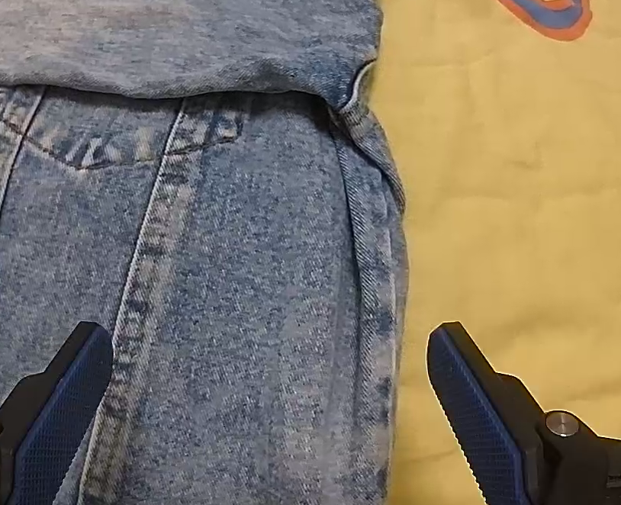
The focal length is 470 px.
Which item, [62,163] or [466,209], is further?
[466,209]

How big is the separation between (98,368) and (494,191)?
186 mm

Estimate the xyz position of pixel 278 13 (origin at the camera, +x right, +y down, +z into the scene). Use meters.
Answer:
(-0.014, -0.117, 0.210)

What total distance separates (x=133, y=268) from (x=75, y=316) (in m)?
0.029

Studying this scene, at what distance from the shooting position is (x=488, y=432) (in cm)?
8.2

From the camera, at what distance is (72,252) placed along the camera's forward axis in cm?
16.1

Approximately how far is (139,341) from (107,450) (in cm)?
4.2

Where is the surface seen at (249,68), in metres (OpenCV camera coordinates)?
(-0.024, -0.074, 0.180)

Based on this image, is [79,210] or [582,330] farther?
[582,330]

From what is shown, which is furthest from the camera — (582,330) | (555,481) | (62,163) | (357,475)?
(582,330)

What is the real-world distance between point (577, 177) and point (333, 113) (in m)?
0.144

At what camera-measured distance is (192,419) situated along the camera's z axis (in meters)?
0.153

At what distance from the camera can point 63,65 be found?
0.179m

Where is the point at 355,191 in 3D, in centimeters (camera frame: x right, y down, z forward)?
(1.8, -2.4, 18.5)

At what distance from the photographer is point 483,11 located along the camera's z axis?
0.264 m

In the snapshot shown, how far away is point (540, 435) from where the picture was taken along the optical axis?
0.075 m

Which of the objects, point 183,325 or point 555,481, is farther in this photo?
point 183,325

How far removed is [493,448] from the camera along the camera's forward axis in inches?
3.12

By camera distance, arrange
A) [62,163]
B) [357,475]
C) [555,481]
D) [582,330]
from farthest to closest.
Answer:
[582,330] > [62,163] > [357,475] > [555,481]

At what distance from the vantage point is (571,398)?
0.619 ft

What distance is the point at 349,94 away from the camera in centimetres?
18.5

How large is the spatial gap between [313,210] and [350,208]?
0.051 ft

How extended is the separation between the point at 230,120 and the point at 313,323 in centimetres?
9.3
